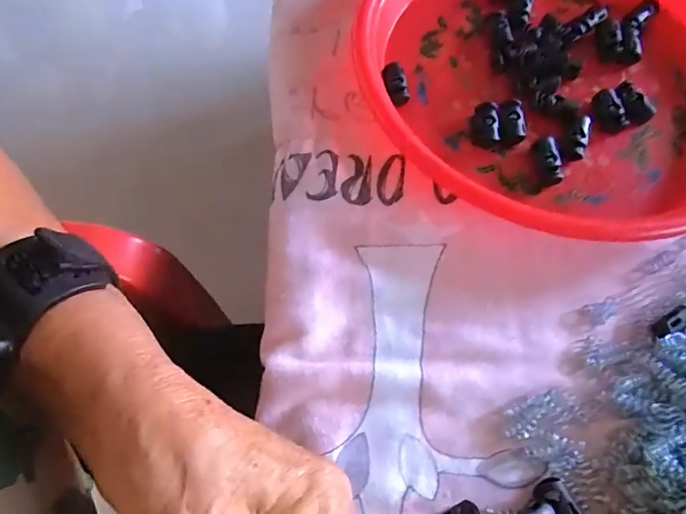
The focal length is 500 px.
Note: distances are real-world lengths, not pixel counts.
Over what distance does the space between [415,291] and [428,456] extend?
0.265 feet

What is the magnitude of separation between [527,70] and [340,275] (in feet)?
0.591

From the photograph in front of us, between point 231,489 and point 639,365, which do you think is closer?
point 231,489

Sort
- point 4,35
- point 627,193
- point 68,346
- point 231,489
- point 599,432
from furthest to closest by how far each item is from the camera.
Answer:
point 4,35, point 627,193, point 599,432, point 68,346, point 231,489

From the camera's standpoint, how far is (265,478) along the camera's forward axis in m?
0.166

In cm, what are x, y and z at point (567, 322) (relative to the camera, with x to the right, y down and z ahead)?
(11.7, 3.4, 26.0)

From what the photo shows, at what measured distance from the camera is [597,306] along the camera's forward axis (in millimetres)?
262

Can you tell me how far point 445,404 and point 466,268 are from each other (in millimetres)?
73

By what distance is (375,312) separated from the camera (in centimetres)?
25.9

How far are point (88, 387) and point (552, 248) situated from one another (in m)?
0.232

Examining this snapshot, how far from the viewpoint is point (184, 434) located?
0.542 feet

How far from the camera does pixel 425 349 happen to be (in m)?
0.251

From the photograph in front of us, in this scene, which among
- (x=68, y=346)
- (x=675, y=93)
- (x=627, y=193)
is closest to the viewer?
(x=68, y=346)

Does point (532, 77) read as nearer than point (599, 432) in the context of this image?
No

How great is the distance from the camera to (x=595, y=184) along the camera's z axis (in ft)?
0.954

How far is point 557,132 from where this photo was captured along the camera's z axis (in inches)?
11.75

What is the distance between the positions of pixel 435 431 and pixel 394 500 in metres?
0.036

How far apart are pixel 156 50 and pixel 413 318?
5.339 feet

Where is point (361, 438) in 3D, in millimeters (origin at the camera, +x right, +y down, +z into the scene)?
(9, 85, 235)

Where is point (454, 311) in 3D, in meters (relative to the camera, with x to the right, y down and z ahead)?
(0.058, 0.028, 0.260)

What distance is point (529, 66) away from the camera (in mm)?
313

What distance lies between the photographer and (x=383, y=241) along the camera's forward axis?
0.276 metres

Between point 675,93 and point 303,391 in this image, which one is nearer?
point 303,391
